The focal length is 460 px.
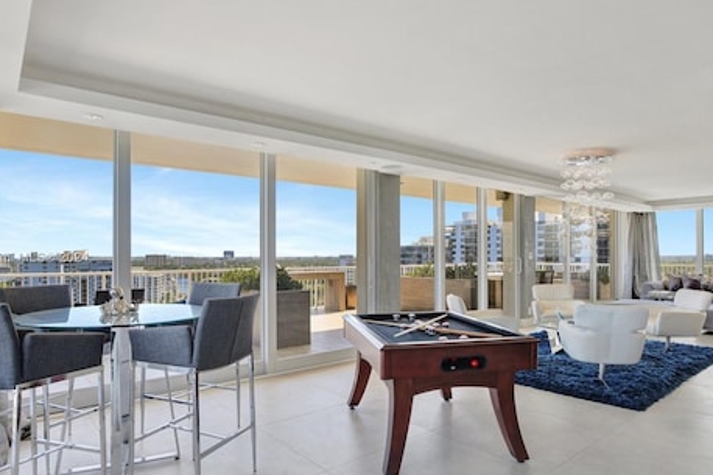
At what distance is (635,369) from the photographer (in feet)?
15.0

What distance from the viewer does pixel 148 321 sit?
2398 millimetres

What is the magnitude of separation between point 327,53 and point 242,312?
5.44 ft

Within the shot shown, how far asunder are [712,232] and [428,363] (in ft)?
35.8

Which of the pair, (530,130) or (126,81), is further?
(530,130)

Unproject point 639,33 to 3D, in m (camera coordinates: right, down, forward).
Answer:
(1.61, -1.15, 2.54)

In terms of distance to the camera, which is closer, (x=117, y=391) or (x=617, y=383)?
(x=117, y=391)

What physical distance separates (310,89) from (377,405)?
2625 mm

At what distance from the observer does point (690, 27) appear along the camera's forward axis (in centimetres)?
244

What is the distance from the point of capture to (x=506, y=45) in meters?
2.74

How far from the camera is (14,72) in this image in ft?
9.09

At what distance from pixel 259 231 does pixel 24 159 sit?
2050 mm

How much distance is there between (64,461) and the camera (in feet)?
9.62

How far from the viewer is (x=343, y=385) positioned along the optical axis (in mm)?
4485

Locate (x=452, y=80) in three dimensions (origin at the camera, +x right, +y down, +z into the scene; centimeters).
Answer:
(70, -113, 332)

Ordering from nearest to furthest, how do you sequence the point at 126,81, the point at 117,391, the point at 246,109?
the point at 117,391
the point at 126,81
the point at 246,109

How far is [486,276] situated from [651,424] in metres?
4.37

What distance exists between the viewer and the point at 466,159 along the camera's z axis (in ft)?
19.6

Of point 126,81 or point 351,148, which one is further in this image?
point 351,148

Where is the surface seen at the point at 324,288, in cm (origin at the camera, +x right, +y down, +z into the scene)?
(-38, 65, 566)

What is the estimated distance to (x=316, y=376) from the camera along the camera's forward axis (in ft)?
16.0

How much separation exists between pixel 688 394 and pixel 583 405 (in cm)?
115

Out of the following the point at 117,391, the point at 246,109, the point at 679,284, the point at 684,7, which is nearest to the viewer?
the point at 684,7
